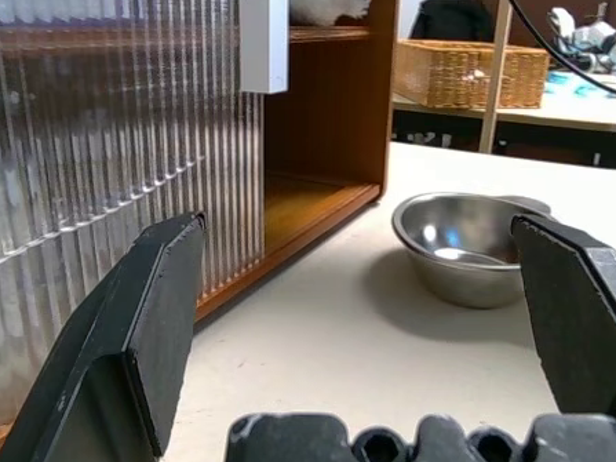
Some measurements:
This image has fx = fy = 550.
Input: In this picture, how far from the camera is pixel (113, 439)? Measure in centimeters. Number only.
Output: 7.2
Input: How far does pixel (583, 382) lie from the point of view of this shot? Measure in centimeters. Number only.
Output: 8.0
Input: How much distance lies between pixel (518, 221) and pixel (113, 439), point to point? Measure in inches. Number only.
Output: 3.2
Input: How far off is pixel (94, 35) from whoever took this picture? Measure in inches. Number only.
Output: 8.6
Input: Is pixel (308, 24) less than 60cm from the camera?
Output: yes
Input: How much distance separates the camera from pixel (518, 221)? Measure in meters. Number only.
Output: 0.106
